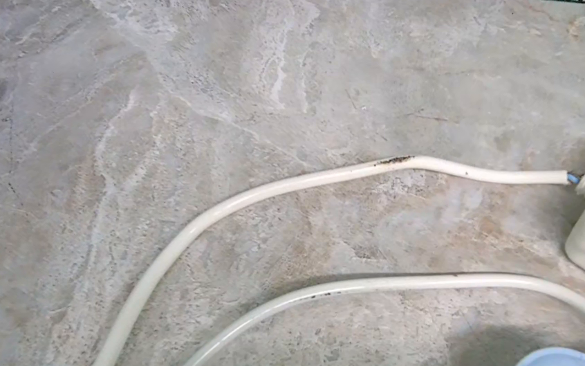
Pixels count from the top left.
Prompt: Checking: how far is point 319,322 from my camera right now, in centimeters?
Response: 19.2 centimeters

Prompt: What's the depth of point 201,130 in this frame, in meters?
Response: 0.283 meters

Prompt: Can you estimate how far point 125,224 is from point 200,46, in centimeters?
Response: 13.6 centimeters

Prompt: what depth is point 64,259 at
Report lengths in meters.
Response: 0.234 meters

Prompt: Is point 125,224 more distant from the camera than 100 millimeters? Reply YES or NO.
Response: YES

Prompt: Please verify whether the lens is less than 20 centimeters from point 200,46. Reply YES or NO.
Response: NO

